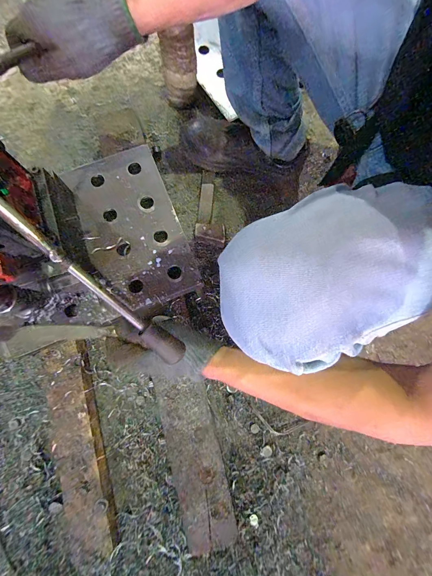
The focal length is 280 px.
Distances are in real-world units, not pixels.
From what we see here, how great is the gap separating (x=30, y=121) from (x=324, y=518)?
1.088 meters

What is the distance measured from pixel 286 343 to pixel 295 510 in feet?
1.845

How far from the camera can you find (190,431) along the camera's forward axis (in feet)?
1.733

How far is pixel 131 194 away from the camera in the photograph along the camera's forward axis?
54.5 centimetres

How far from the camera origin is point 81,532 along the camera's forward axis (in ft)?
1.601

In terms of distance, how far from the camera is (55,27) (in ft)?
0.963

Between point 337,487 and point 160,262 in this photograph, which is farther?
point 337,487

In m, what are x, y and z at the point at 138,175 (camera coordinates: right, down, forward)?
(-0.154, -0.222, 0.554)

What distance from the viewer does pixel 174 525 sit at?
1.697 feet

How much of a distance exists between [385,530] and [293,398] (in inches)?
21.92

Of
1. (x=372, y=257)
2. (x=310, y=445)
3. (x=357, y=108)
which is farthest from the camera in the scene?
(x=310, y=445)

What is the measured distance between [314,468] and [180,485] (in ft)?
0.876

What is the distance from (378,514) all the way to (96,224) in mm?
828

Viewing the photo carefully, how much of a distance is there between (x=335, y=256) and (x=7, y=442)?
682 mm

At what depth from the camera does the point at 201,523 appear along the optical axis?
1.640 feet

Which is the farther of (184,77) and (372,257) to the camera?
(184,77)

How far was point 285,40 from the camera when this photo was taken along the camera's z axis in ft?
1.277

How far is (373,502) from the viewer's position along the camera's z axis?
1.915ft

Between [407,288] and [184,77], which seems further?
[184,77]

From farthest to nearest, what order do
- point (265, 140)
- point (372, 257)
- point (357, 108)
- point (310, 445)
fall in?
point (310, 445)
point (265, 140)
point (357, 108)
point (372, 257)

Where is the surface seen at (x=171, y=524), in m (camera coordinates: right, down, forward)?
(-0.082, 0.437, 0.518)

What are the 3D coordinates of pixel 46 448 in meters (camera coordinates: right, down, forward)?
(-0.330, 0.311, 0.544)

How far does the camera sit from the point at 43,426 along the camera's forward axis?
55.0 cm
